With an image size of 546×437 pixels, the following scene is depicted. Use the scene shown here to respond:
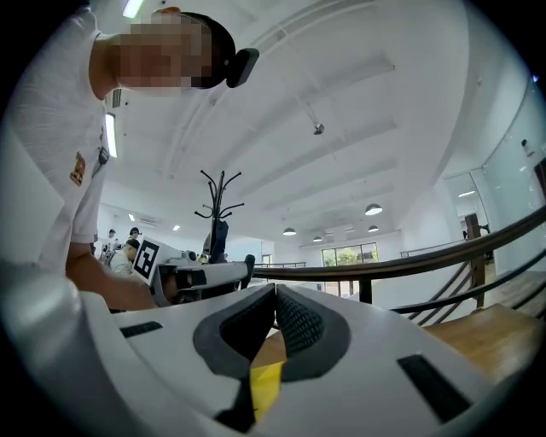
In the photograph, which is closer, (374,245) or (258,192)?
(258,192)

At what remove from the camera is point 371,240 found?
22.768 ft

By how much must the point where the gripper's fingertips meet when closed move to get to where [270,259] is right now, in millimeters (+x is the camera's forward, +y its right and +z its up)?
(7716, -309, -2432)

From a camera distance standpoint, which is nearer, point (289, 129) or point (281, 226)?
point (289, 129)

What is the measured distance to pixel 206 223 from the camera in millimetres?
7299

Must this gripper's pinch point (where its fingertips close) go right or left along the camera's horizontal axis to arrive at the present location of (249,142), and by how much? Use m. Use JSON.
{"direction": "left", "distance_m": 0.659}

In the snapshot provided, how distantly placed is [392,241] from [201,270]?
30.683 feet

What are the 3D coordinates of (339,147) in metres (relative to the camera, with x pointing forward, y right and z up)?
(3.170, 1.848, 2.077)

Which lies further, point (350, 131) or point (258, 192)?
point (258, 192)

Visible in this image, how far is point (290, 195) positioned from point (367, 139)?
358.0cm

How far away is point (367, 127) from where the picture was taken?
2.445m

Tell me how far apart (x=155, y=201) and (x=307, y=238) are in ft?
28.255

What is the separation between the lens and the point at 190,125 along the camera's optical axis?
216.0 centimetres

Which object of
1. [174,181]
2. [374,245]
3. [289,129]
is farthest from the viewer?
[374,245]

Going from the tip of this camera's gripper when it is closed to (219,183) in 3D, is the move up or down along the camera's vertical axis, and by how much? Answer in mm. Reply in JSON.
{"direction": "up", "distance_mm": 362}

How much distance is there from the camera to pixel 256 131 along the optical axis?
2.738m

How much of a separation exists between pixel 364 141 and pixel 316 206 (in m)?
3.713

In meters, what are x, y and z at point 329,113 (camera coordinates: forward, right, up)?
(2.289, 1.227, 2.385)

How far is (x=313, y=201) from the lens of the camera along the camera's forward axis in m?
5.803

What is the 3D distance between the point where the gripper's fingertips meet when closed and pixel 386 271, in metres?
0.631

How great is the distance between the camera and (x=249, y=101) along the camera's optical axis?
2.026 metres

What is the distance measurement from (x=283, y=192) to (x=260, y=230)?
10.362 ft

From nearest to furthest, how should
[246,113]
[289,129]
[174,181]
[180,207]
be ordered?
[246,113]
[289,129]
[174,181]
[180,207]

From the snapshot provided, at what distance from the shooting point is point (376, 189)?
4586 mm

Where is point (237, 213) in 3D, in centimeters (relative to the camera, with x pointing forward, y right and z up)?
(683.1, -203.2, 33.5)

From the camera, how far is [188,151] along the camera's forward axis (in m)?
2.811

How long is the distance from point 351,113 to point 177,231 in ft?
33.371
